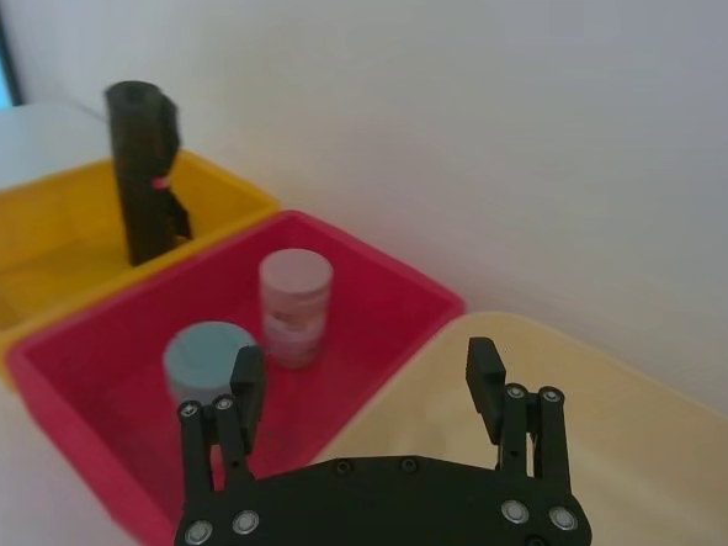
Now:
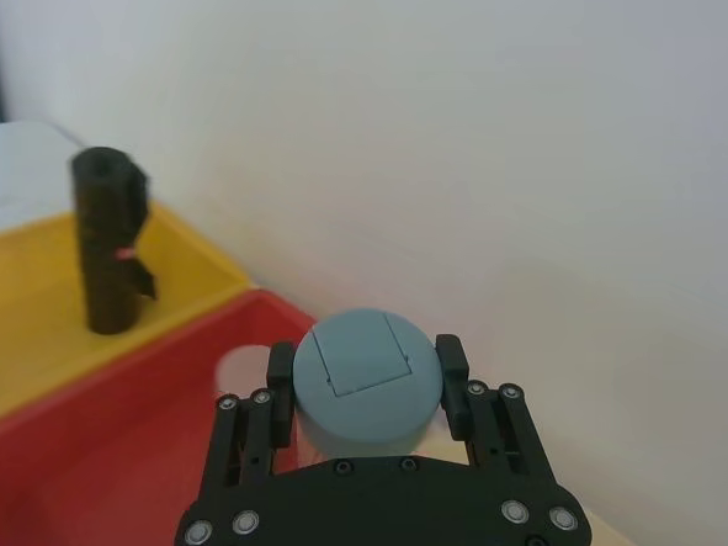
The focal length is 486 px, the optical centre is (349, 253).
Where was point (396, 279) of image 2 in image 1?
[417, 189]
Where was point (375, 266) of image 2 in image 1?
[396, 181]
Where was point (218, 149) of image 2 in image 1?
[235, 93]
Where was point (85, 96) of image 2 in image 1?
[101, 68]
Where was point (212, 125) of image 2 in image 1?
[227, 70]
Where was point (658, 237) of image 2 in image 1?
[667, 92]
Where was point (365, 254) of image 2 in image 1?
[386, 170]
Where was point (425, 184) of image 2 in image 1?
[438, 86]
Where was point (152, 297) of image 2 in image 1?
[187, 237]
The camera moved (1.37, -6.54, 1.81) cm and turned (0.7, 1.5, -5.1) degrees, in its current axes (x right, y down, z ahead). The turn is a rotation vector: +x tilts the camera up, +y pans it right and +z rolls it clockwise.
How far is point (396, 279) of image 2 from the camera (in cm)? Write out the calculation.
Match in image 1: (417, 189)
Lens distortion: small
Without the rotation = (417, 189) rotated by (-0.7, -1.5, 5.1) degrees = (409, 201)
Parallax in y = 201 - 279 = -78 px
Pixels from centre = 201 - 253 = -52 px
Depth = (focal length * move down - pixels from centre * move ahead) / parallax = (486 * (-6.54) - (-52) * 1.81) / (-78) = (-3178.44 - (-94.12)) / (-78) = -3084.32 / (-78) = 39.5 cm
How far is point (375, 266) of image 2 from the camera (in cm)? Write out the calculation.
Match in image 1: (396, 181)
Lens distortion: small
Without the rotation = (396, 181) rotated by (-0.7, -1.5, 5.1) degrees = (389, 191)
Parallax in y = 191 - 266 = -75 px
Pixels from centre = 191 - 253 = -62 px
Depth = (focal length * move down - pixels from centre * move ahead) / parallax = (486 * (-6.54) - (-62) * 1.81) / (-75) = (-3178.44 - (-112.22)) / (-75) = -3066.22 / (-75) = 40.9 cm
